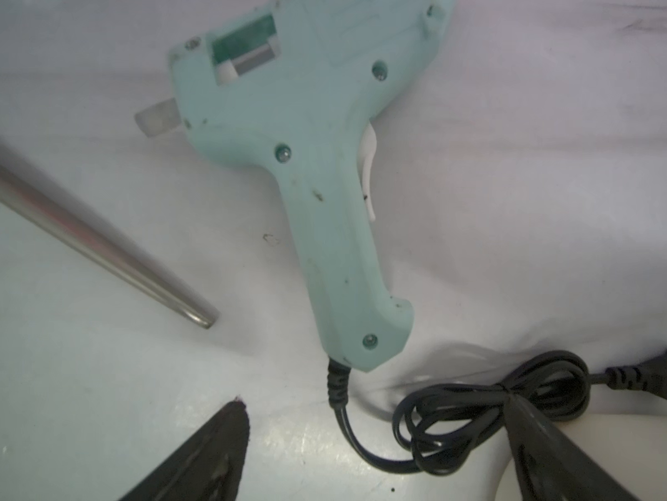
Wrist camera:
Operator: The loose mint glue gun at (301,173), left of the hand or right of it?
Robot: left
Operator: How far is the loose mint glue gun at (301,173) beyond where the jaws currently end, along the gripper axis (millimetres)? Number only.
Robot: 25
